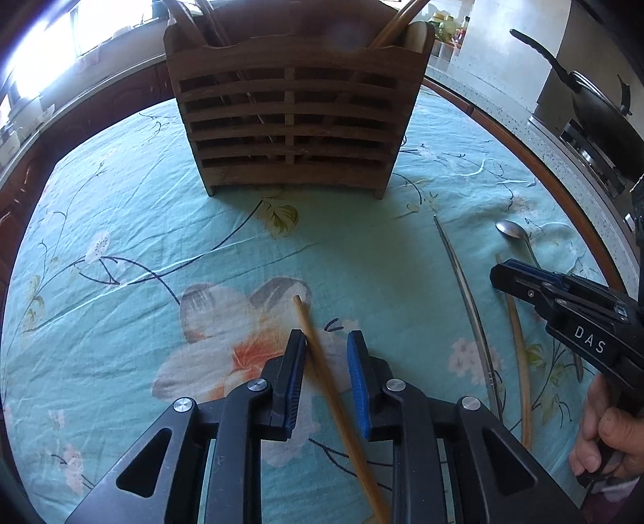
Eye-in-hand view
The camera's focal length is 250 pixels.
Query: Point to a teal floral cloth, then give the depth in millimeters.
Result: 121,241, 156 mm
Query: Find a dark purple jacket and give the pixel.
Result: not in the image
Query: Where in the image do you see a light wooden chopstick, and how far from the camera (in millimeters)?
Result: 334,399, 123 mm
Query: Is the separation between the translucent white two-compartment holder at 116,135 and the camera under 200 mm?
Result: not in frame
Query: Point to the wooden slatted utensil holder.
Result: 293,117
Query: Work out how far pixel 362,297 is from the camera's viewpoint.
Result: about 153 mm
